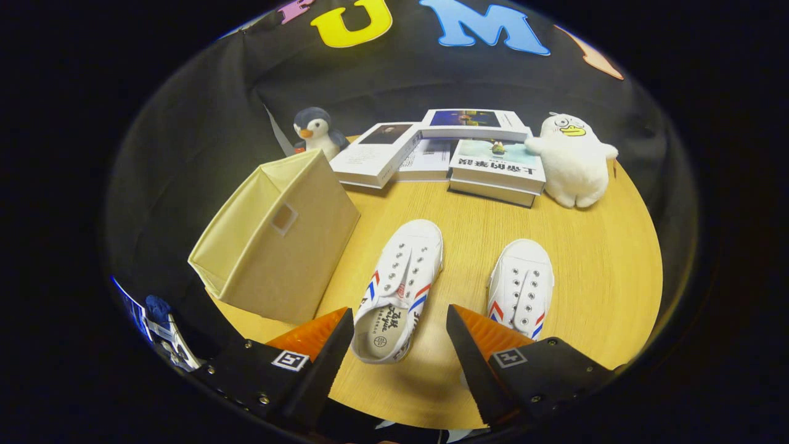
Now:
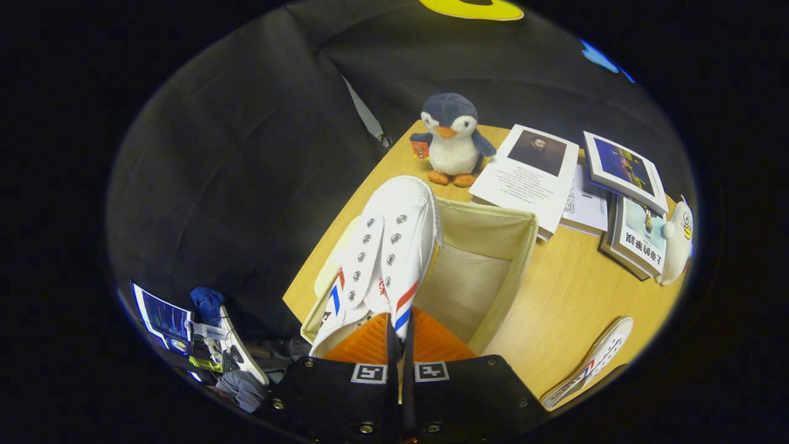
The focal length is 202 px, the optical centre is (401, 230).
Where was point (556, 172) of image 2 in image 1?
[392, 142]
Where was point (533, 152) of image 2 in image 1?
[381, 135]
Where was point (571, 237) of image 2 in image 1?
[416, 186]
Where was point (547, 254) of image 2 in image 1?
[390, 203]
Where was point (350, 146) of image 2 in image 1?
hidden
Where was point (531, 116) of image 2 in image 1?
[399, 116]
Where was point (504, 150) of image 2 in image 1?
[358, 140]
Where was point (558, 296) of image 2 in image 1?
hidden
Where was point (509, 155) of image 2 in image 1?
[360, 142]
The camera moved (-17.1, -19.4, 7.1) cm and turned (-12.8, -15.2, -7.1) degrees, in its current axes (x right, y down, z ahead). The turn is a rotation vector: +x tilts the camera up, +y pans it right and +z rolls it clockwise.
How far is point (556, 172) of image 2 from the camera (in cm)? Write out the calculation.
In image 1: (392, 142)
Lens distortion: too large to triangulate
Depth ≈ 28.8 cm
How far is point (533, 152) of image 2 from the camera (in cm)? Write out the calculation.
In image 1: (381, 135)
Lens distortion: too large to triangulate
Depth ≈ 32.9 cm
